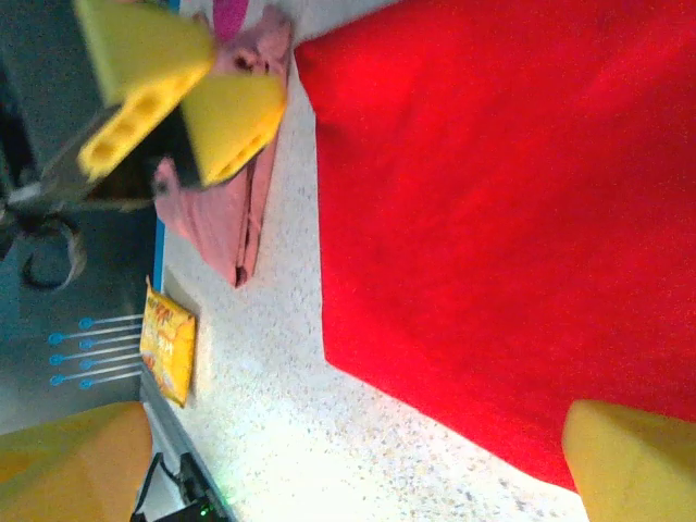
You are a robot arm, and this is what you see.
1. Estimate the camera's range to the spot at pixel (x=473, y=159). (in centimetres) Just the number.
19.7
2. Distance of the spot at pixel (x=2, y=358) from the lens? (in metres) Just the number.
0.588
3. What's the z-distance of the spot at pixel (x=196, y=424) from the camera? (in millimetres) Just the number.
553
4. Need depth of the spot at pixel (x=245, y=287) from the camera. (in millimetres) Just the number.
427
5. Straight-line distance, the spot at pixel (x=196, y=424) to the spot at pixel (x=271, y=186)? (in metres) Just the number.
0.353
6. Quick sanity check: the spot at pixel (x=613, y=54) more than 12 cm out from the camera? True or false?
True.
